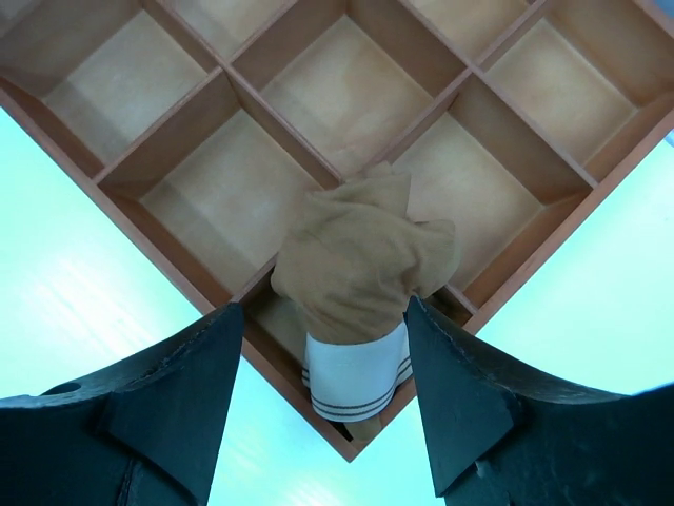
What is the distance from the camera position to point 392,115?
24.3cm

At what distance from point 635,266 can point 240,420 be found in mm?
242

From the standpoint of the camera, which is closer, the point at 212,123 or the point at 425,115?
the point at 425,115

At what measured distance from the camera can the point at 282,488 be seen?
0.744 feet

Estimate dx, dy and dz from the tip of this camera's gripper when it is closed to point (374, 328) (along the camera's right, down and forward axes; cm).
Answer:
(1.9, 1.0, 2.0)

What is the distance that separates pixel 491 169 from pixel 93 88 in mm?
236

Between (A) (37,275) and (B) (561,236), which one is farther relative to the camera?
(A) (37,275)

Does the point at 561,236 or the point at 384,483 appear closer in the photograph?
the point at 561,236

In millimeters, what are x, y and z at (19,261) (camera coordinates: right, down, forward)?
(-182, 3, 234)

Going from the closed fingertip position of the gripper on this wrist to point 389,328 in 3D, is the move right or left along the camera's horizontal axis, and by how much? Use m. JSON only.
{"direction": "right", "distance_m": 0.026}

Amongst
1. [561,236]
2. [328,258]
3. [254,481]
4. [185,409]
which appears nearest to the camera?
[185,409]

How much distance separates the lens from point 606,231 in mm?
240

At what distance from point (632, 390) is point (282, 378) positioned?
198 millimetres

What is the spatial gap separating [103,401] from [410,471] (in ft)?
0.673

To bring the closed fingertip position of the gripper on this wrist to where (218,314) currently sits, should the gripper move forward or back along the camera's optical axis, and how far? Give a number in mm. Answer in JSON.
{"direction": "back", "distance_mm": 22}

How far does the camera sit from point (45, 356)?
230 millimetres

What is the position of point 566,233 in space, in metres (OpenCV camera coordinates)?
(0.107, -0.011, 0.195)

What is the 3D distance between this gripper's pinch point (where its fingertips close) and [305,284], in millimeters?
23

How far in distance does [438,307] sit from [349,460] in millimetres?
85

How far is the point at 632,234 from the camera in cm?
24.0

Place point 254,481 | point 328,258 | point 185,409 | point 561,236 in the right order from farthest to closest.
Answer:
1. point 254,481
2. point 561,236
3. point 328,258
4. point 185,409

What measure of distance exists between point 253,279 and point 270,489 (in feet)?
0.400

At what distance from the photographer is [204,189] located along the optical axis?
0.782ft

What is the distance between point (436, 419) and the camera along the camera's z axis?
10.7 centimetres

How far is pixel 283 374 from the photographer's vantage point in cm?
19.3

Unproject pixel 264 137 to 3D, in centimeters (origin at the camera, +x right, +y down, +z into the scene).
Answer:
(-4.3, -6.8, 24.1)

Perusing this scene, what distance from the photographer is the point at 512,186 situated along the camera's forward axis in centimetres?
24.1
